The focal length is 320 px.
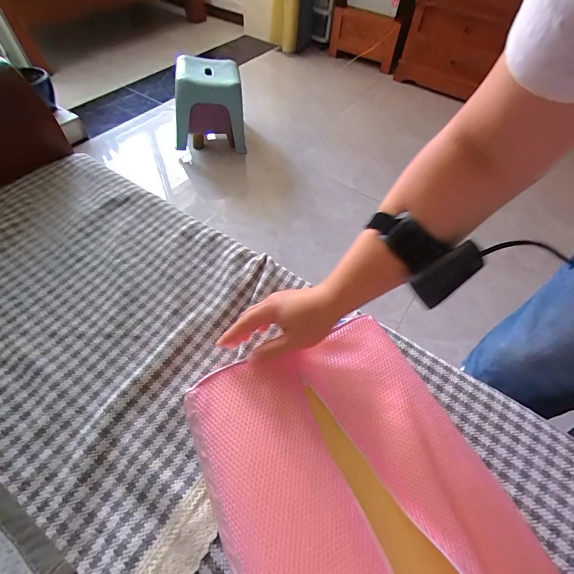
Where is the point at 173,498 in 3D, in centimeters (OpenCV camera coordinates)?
(-13.5, 25.0, 37.3)

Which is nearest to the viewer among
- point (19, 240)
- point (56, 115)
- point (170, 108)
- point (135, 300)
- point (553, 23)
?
point (553, 23)

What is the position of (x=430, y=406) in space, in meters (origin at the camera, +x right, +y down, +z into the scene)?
(0.173, 0.144, 0.381)

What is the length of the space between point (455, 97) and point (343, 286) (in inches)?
85.92

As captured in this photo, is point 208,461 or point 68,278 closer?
point 208,461

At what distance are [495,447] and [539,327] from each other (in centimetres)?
17.7

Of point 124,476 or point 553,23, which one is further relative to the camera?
point 124,476

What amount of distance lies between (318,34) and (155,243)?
242.3cm

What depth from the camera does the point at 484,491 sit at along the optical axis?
0.339 meters

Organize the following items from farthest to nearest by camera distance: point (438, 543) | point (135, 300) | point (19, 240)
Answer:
point (19, 240) → point (135, 300) → point (438, 543)

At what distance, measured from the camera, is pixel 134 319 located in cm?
51.3

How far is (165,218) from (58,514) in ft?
1.635

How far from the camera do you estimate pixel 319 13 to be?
2.109 m

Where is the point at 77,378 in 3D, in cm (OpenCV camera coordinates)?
(-30.1, 13.2, 45.4)

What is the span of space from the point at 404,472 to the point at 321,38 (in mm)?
2806

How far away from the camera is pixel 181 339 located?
490 millimetres

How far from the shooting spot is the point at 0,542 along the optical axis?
1.097ft

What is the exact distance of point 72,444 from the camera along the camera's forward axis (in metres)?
0.407

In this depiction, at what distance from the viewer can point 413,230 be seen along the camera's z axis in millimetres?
302

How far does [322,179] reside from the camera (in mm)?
1585

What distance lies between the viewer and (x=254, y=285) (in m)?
0.555

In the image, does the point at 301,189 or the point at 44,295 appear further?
the point at 301,189

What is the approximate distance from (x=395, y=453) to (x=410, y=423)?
0.124 ft
